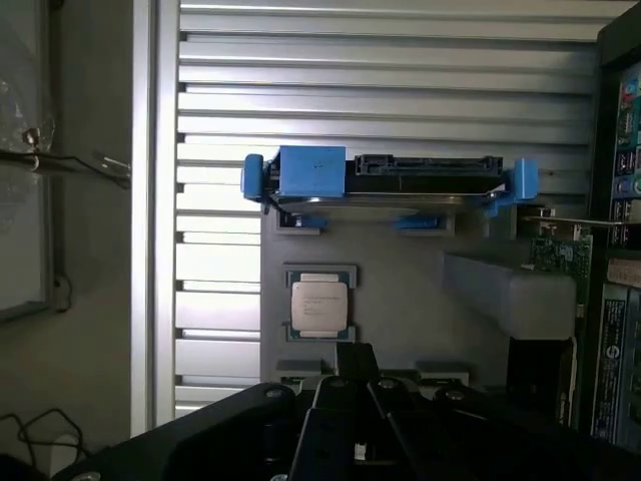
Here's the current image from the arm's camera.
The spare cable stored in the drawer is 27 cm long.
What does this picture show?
A black gripper is above a grey fixture holding a square computer processor and a hard-drive-like part with blue ends, with circuit boards off to the right.
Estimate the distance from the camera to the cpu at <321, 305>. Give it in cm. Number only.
30.0
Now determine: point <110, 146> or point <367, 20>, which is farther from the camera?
point <110, 146>
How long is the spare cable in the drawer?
The spare cable is 27 cm long.
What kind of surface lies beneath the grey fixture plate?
A ridged, silvery metal surface
